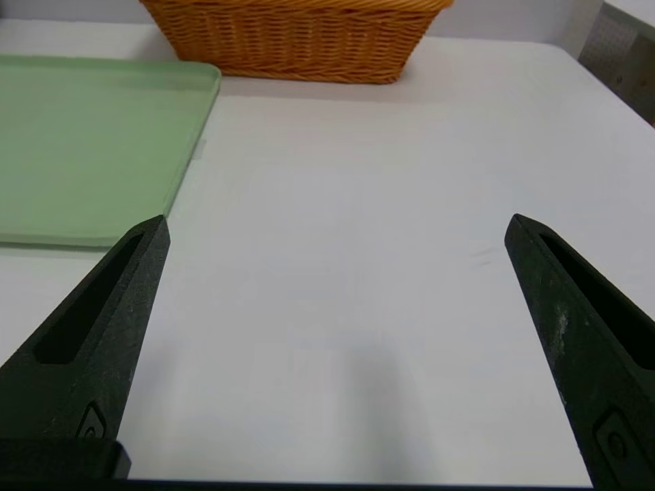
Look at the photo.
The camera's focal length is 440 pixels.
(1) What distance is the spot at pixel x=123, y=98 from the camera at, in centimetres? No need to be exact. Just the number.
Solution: 39
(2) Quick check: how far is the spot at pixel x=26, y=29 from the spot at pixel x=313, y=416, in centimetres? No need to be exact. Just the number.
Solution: 59
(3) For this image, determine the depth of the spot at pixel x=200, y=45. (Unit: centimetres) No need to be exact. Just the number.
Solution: 42
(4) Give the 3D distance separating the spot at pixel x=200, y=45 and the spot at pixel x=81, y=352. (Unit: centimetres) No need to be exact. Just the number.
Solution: 41
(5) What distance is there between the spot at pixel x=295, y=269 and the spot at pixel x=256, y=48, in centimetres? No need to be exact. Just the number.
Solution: 27
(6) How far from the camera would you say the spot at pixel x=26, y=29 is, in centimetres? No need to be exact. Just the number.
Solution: 51
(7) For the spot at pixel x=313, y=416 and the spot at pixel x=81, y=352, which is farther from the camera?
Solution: spot at pixel x=313, y=416
